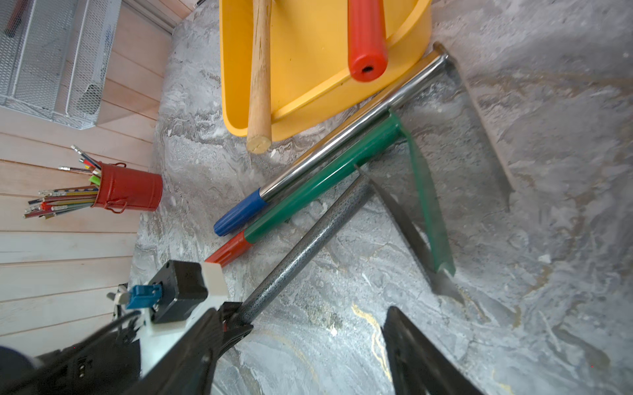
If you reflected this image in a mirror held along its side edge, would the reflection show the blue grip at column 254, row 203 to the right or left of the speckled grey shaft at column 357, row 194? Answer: right
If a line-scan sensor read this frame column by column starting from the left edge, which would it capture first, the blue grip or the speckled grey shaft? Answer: the blue grip
